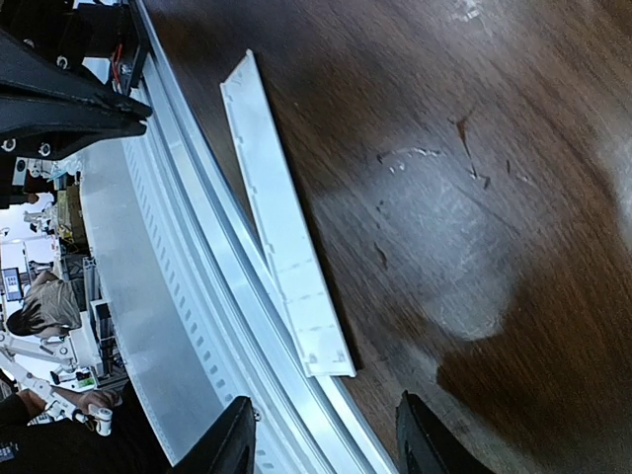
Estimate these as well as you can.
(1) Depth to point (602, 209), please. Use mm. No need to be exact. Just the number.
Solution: 61
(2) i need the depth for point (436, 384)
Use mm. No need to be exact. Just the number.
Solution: 101
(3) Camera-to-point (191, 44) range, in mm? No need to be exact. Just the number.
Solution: 187
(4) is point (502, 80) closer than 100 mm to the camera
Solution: yes
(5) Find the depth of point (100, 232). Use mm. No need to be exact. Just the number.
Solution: 475
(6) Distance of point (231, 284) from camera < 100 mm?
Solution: no
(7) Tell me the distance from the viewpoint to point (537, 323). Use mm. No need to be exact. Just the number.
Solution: 76
